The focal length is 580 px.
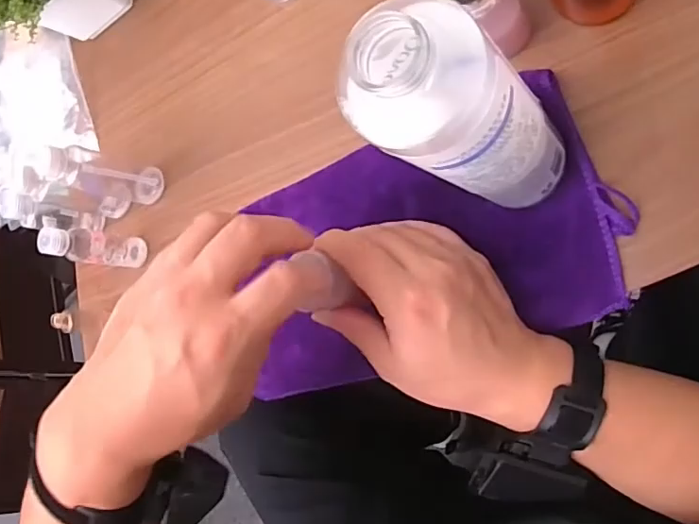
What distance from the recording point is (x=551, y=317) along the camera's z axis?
0.34 meters

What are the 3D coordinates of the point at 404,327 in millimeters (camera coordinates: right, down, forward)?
(30, 36, 312)

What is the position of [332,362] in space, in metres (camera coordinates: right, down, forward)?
(-0.012, 0.074, 0.420)

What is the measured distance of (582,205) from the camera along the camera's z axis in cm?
33.5

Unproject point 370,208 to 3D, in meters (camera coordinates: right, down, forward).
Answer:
(0.015, -0.037, 0.406)

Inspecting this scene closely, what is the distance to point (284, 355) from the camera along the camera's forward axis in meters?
0.44

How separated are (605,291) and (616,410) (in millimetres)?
73

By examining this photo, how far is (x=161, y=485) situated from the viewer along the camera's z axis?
29.5cm

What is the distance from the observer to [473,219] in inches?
14.48

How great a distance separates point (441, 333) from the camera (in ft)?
1.00

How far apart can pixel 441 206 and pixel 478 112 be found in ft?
0.55

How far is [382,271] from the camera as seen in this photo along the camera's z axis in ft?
1.04

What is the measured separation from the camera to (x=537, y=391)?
1.006ft

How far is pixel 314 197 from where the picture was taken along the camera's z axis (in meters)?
0.44
